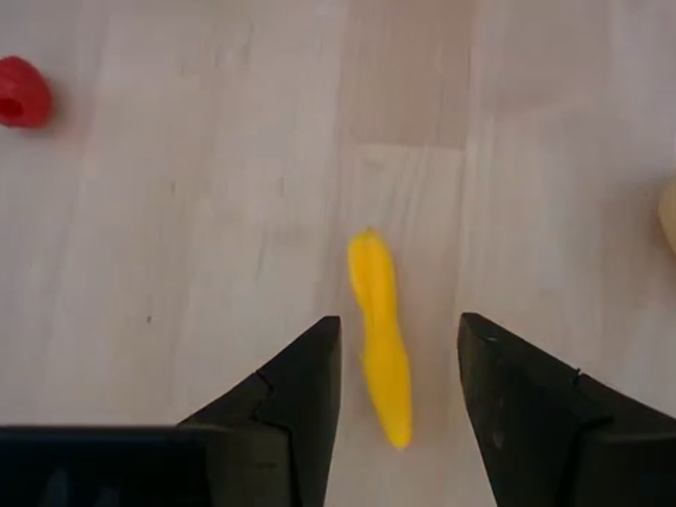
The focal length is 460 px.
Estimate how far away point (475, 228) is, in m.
0.155
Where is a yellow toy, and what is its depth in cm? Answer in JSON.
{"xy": [379, 338], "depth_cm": 14.6}
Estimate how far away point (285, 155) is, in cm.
16.4
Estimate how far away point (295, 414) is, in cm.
6.4
